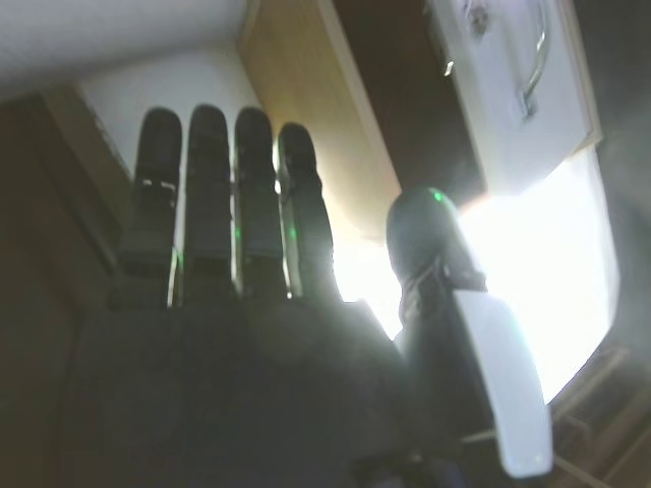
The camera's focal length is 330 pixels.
**Question:** Between pixel (91, 216) and pixel (559, 304), which is further from where the shot was taken?
**Answer:** pixel (559, 304)

**Question:** What's the straight distance from pixel (537, 21) over to pixel (559, 304) in millimetres? A rough figure will do. Just the number.
**Answer:** 506

**Question:** What is the depth value of pixel (525, 73) in millimetres? A rough figure will do. Just the number.
**Answer:** 311

**Question:** What is the depth separation between pixel (366, 62) and pixel (258, 71), the farther of the two in millimetres? A rough figure will do. Just the number.
**Answer:** 110

**Question:** Estimate depth: pixel (181, 98). [millimetres] A rough figure will do. Just the number.
**Answer:** 370

**Question:** Less than 100 millimetres from the camera: is that where pixel (537, 21) is?
**Answer:** No

